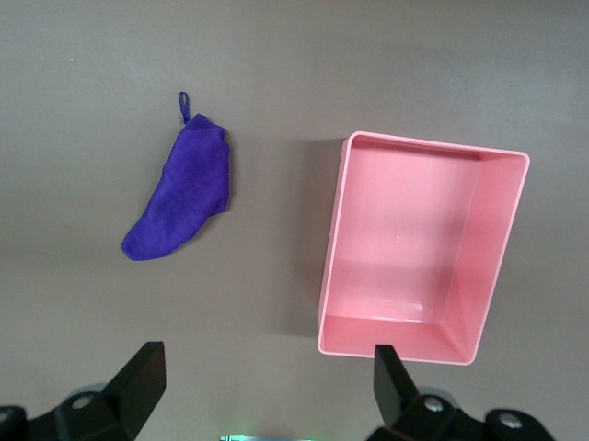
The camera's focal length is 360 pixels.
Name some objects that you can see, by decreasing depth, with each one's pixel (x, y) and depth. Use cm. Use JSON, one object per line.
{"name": "pink plastic bin", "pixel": [421, 229], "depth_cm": 58.2}
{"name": "purple cloth", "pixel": [192, 187], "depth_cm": 51.6}

